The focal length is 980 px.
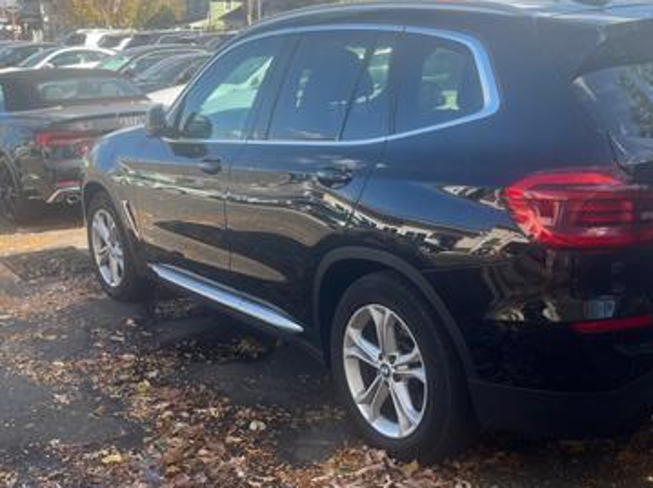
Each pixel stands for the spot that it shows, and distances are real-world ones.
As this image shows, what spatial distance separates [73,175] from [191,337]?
401 centimetres

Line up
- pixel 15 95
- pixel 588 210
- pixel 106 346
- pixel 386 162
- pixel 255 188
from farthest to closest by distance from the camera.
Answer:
1. pixel 15 95
2. pixel 106 346
3. pixel 255 188
4. pixel 386 162
5. pixel 588 210

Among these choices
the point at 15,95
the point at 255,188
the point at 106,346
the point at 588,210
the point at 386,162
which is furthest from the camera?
the point at 15,95

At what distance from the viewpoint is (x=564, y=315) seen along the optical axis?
3.23 m

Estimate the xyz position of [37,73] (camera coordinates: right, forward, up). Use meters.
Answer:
(-3.13, 10.57, 1.84)

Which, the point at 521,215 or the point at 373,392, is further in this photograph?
the point at 373,392

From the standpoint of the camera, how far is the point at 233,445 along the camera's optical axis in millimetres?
4385

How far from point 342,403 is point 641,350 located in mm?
1485

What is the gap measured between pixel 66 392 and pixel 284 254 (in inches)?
61.9

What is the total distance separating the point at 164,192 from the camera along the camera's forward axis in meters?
5.68

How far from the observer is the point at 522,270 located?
3293mm

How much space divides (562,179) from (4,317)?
4689 millimetres

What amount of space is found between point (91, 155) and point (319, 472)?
360 centimetres

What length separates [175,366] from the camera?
5482mm

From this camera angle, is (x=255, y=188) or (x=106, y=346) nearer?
(x=255, y=188)

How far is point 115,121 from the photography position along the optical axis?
9.64 meters

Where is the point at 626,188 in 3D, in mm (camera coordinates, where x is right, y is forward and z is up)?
(955, 3167, 175)

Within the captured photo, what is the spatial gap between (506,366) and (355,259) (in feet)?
2.84

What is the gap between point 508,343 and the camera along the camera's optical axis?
3.39 m

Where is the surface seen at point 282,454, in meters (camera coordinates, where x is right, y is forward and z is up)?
(-0.19, 4.26, -0.92)

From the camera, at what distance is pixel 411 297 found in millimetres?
3734

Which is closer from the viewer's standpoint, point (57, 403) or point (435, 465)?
point (435, 465)

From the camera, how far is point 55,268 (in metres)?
8.19
